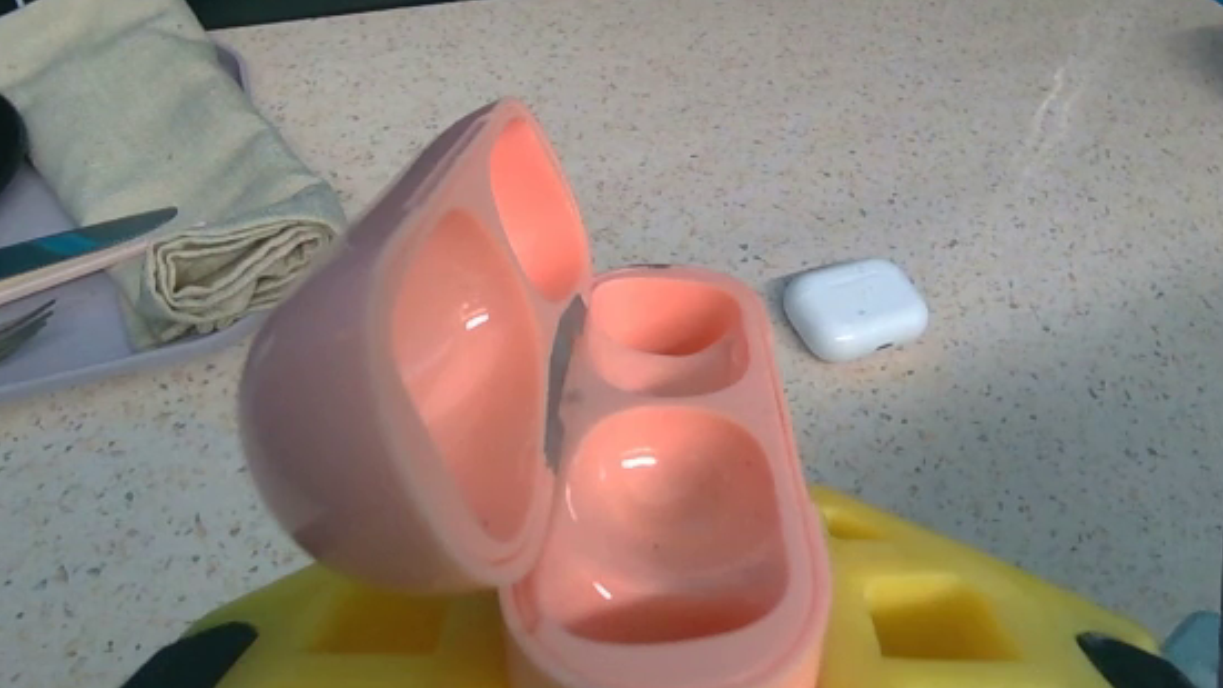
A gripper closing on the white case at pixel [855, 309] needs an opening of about 4 centimetres.
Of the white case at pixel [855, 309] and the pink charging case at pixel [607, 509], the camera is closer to the pink charging case.
